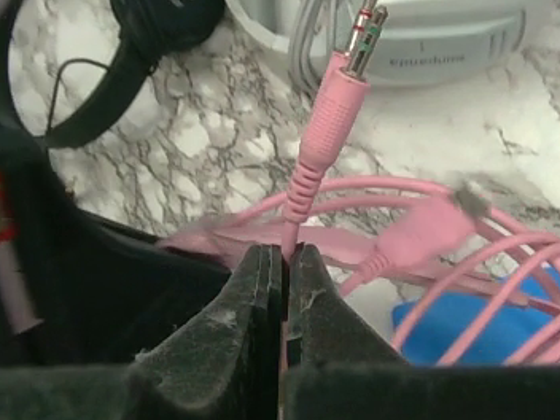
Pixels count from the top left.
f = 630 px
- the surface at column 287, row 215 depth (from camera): 13.5 cm
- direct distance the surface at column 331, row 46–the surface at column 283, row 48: 3.5 cm
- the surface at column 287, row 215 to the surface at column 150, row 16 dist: 26.5 cm
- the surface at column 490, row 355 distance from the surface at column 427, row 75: 14.9 cm
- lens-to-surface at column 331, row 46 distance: 32.0 cm
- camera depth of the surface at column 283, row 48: 34.4 cm
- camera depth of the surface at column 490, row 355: 31.9 cm
